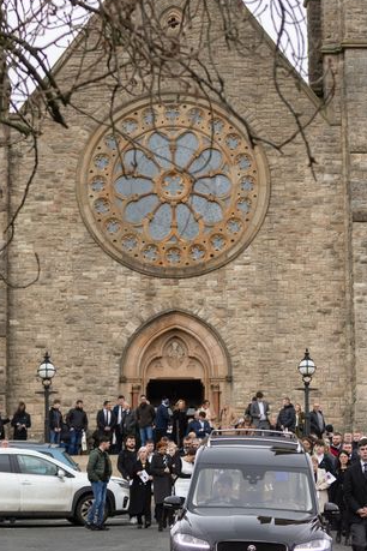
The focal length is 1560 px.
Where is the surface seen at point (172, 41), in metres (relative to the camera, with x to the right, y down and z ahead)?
(-0.07, -1.34, 8.93)

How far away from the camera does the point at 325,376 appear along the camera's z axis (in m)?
37.9

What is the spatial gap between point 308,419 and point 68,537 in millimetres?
9955

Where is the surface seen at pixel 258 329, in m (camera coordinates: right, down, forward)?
(1.83, 1.32, 38.24)

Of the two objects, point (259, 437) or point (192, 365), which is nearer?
point (259, 437)

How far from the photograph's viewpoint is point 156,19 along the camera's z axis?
29.1ft

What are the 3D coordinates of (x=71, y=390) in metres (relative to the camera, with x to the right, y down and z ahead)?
(-2.71, 2.78, 37.83)

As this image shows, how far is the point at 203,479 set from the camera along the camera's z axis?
17647 millimetres

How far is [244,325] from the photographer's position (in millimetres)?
38271

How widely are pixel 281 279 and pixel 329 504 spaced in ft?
70.0

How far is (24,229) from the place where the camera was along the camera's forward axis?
126ft

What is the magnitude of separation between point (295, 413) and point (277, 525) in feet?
56.9

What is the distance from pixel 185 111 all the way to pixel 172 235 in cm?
323

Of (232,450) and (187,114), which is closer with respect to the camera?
(232,450)

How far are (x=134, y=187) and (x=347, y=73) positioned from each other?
6035mm

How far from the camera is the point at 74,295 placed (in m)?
38.2

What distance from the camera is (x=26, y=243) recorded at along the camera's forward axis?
126 feet

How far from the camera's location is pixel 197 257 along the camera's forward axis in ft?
128

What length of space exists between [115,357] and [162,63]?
29433mm

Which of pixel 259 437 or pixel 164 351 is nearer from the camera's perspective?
pixel 259 437

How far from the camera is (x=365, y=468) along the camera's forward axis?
61.7 ft
